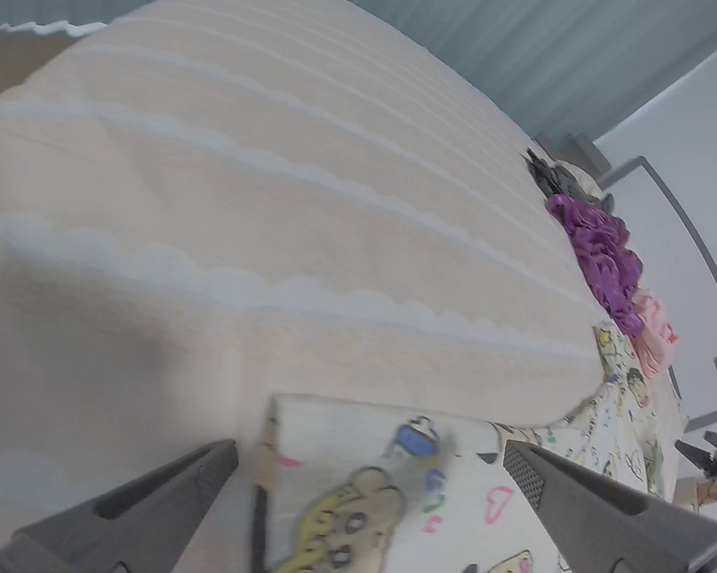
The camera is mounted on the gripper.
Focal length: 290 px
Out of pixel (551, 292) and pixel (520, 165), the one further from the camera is pixel (520, 165).
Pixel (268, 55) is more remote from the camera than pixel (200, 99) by 6.9 centimetres.
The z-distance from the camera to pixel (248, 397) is 8.5 centimetres.
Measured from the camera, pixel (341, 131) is 19.8 centimetres away.
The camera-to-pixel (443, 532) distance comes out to 9.0 centimetres.
